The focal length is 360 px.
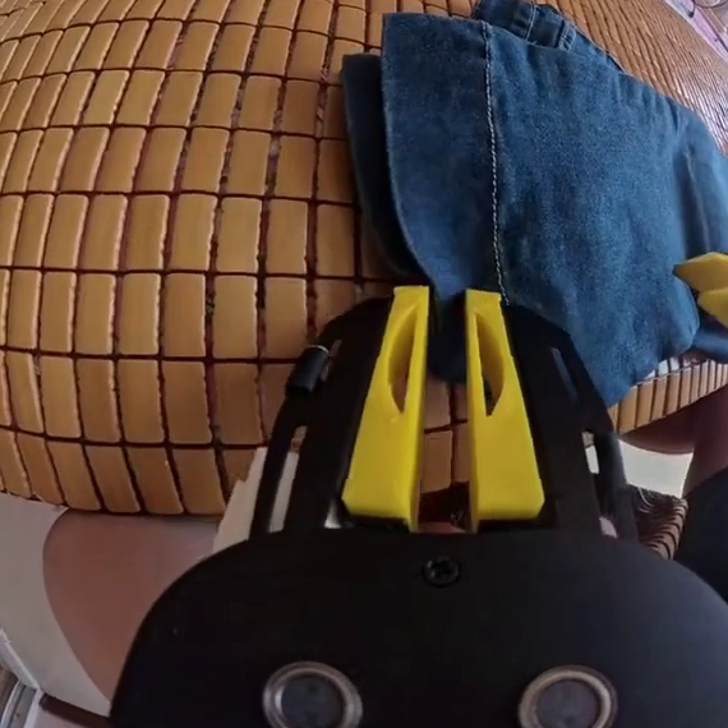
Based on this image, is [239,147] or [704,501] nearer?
[239,147]

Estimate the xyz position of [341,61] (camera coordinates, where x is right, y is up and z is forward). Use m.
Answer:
(-0.024, 0.171, 0.163)

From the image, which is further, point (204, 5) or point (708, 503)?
point (708, 503)

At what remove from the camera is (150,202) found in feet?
0.485

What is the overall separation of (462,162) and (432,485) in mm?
166

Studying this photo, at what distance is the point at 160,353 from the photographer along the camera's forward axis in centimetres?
15.2

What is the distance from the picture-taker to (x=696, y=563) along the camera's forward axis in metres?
0.218

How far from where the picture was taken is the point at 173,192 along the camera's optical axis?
0.150 m

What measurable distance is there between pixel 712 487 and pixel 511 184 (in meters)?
0.393

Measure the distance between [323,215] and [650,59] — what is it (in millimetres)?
526

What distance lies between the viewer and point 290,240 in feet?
0.531

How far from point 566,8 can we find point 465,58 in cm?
29.6

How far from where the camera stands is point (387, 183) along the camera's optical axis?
0.516 feet

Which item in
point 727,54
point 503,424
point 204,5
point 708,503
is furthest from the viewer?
point 727,54

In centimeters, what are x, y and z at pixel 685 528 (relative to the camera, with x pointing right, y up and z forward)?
(30.8, -19.4, 25.7)

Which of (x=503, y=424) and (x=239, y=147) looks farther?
(x=239, y=147)

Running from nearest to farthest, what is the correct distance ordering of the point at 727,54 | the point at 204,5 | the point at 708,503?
the point at 204,5
the point at 708,503
the point at 727,54

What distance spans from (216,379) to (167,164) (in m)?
0.105

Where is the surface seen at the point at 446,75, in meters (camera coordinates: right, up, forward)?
(0.035, 0.146, 0.141)

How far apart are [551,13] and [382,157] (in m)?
0.173

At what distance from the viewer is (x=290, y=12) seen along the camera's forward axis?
0.154 metres

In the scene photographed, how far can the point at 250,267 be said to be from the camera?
0.158 m

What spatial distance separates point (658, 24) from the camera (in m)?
0.273
